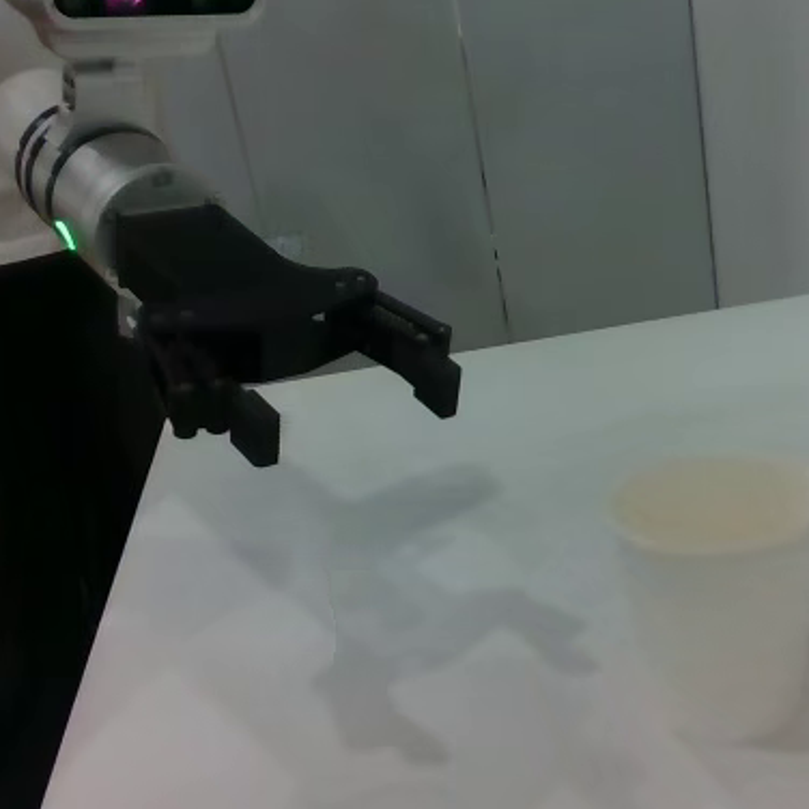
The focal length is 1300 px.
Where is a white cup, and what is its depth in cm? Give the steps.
Location: (719, 551)
Edge pixels: (719, 459), (719, 741)
Apparent size = 741 - 459 = 282 px
Physical size: about 9.7 cm
Distance = focal length * physical size / apparent size = 1300 * 9.7 / 282 = 44.7 cm
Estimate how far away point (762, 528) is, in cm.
44.7
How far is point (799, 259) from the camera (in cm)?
173.1
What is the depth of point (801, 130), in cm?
164.2
